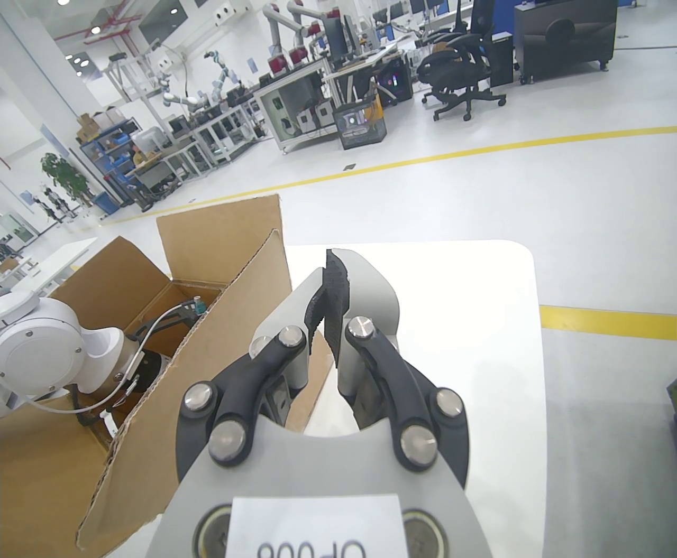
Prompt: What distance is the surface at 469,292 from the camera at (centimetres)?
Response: 40.2

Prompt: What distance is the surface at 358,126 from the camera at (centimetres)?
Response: 269.3

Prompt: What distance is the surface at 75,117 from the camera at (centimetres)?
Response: 441.0

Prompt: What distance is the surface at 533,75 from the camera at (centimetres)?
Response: 233.6

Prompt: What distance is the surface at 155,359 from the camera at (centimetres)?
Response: 34.7

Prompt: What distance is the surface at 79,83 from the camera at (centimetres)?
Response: 433.1

